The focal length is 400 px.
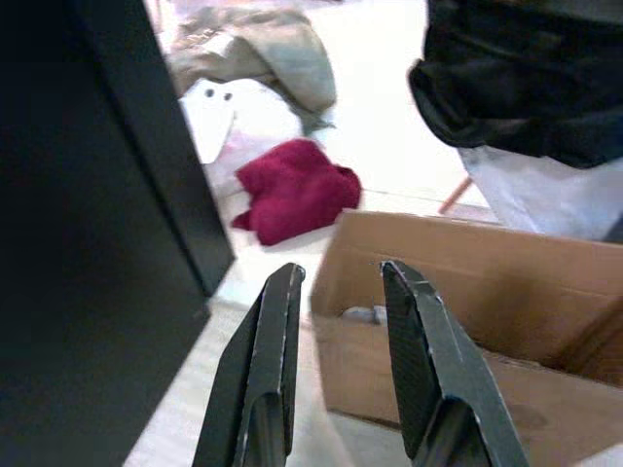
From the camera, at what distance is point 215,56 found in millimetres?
1193

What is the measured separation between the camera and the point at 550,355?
2.348 feet

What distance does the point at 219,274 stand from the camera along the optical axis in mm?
1005

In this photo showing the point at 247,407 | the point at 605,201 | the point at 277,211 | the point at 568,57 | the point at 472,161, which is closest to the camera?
the point at 247,407

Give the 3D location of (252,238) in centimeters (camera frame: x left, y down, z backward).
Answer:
(17.7, 2.2, -113.4)

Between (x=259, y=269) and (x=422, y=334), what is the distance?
1003 mm

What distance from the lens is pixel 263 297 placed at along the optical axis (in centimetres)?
8.8

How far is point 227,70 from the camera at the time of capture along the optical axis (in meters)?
1.20

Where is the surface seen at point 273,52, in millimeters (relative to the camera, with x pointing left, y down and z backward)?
(125, -537, -1189)

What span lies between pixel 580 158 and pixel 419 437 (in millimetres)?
739

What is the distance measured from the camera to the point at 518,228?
0.87 m

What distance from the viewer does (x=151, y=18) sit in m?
0.62

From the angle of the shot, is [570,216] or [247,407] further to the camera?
[570,216]

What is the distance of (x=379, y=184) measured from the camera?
1.28 metres

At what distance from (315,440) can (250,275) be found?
439 mm

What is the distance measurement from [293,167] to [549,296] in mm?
677

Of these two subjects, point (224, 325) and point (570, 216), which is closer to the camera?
point (570, 216)

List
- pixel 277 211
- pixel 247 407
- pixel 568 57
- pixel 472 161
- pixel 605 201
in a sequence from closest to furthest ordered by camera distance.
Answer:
pixel 247 407, pixel 568 57, pixel 605 201, pixel 472 161, pixel 277 211

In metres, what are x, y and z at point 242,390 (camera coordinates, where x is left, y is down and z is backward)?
(0.012, 0.027, -0.068)

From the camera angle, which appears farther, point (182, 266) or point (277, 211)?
point (277, 211)

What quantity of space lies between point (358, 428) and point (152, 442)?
0.41 meters

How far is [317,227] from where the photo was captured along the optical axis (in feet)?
3.71

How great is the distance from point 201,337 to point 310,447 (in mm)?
352
